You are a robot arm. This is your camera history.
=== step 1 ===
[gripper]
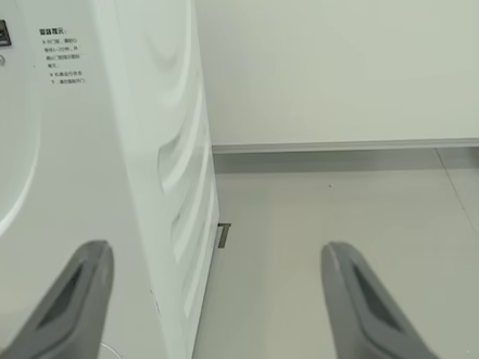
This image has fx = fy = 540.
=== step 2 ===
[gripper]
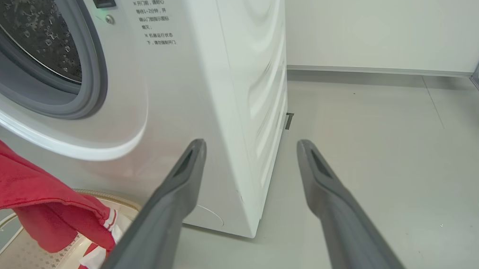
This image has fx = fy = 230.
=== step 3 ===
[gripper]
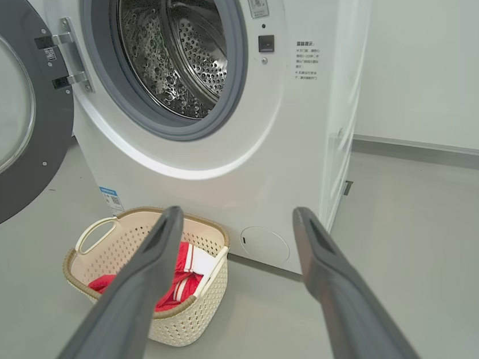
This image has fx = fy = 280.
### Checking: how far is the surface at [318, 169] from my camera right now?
45.6cm

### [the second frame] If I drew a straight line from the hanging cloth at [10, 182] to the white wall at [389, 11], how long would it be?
91.4cm

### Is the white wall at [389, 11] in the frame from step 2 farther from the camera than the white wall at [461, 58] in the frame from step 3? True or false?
False

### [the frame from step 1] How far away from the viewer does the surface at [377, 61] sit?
107.5cm

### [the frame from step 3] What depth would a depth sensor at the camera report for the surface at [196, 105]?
61.5cm

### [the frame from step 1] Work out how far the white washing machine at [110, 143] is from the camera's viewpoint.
47.0cm

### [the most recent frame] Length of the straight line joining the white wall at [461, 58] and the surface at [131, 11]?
86.9cm

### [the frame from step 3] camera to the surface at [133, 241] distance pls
66.3cm

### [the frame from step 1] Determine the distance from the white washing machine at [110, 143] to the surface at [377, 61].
73.6cm

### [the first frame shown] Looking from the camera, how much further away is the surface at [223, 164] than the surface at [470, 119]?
20.7cm

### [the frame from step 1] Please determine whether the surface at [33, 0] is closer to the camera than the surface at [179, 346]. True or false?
True

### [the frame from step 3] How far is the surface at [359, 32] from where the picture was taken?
55.6cm

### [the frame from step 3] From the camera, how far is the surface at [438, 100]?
89.8cm

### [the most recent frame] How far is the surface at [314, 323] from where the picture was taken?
53.4cm

